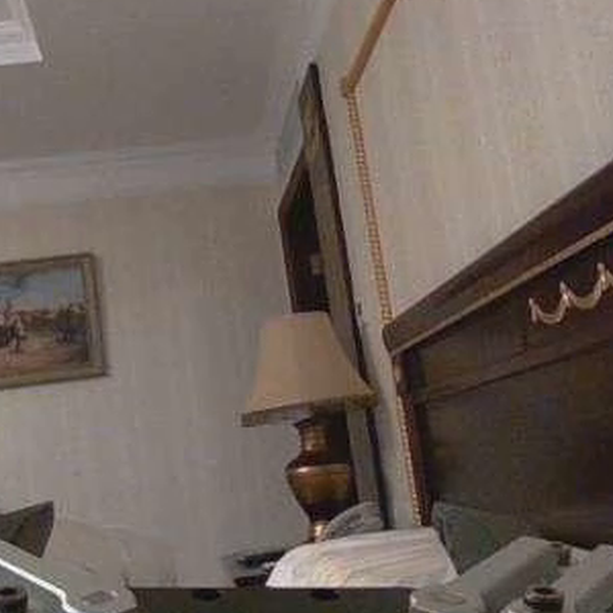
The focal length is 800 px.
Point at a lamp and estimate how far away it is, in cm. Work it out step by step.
Position in the image: (309, 379)
Opposite edges: (261, 329), (352, 482)
Size in pixels = √((352 - 261)² + (482 - 329)²) = 178 px
True size ≈ 55.0 cm
Depth = focal length × true size / size in pixels = 800 × 55.0 / 178 = 247.2 cm
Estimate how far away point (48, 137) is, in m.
3.688
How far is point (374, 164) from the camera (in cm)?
226.8
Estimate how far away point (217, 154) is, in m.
3.962
